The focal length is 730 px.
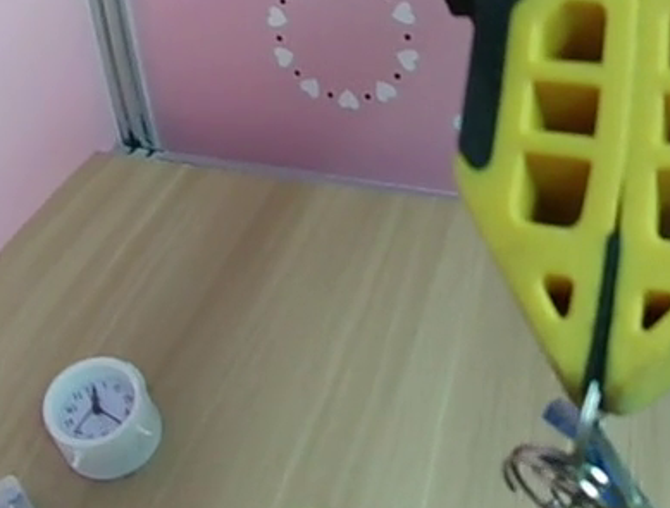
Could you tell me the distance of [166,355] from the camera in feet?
1.929

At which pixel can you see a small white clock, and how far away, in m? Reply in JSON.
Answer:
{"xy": [99, 419], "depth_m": 0.507}

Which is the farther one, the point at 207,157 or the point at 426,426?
the point at 207,157

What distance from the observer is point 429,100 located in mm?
743

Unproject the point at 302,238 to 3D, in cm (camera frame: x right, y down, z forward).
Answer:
(-3.1, -1.4, 68.8)

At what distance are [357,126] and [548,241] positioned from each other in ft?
2.358

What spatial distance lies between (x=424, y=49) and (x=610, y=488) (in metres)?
0.660

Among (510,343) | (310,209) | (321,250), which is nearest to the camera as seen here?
(510,343)

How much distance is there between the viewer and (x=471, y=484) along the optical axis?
0.467m

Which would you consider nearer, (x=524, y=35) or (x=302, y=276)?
(x=524, y=35)

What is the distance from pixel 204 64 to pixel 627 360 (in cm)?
79.8

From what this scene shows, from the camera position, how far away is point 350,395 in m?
0.540

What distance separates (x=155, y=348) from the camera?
23.50 inches

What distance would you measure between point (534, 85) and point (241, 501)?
0.436 m

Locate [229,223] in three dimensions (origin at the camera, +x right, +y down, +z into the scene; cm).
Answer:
(-10.5, -3.0, 72.0)

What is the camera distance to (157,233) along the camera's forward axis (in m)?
0.719

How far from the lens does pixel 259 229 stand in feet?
2.305

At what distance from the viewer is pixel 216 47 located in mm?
804
